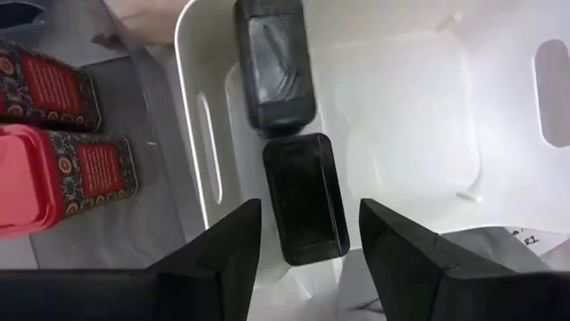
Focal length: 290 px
Taken left-right from the claw, the red boxy tin at (x=66, y=169) is located 117 millimeters left.
Only counting the approach direction, the red boxy tin at (x=66, y=169) is forward of the fingertip plane by 31 millimeters.
Before approaching the white bin at (x=432, y=117), the arm must first move 95 millimeters right and 15 millimeters up.
For the fingertips to be even with the white bin at (x=432, y=117), the arm must advance 112 millimeters.
